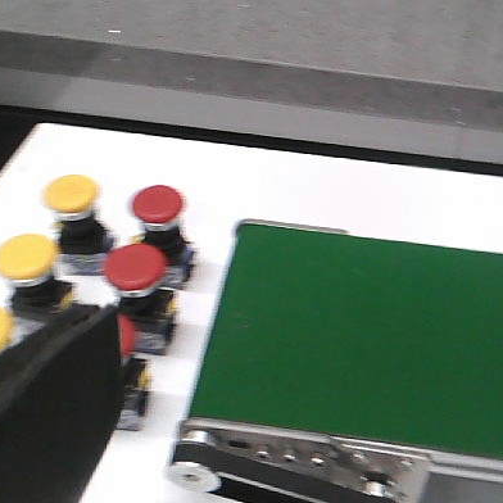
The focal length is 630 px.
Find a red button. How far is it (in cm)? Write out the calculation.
Pixel: (158, 203)
Edges: (132, 204), (182, 204)
Size in pixels = 182 − 132 = 50 px
Actual size ≈ 3.4 cm
Depth = focal length × actual size ÷ size in pixels = 630 × 3.4 ÷ 50 = 42.8 cm
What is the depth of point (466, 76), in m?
0.57
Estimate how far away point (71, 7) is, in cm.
60.9
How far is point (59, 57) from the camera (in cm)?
58.2
